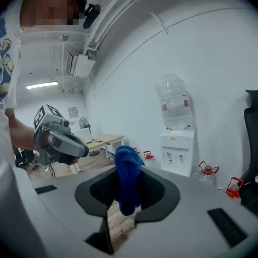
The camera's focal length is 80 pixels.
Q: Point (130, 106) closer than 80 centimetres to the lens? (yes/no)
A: no
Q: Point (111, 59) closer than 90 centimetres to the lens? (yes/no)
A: no
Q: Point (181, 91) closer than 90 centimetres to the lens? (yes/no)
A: yes
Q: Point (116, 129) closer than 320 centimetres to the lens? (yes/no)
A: yes
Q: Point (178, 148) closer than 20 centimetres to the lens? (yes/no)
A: no
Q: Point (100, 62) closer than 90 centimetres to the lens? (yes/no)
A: no
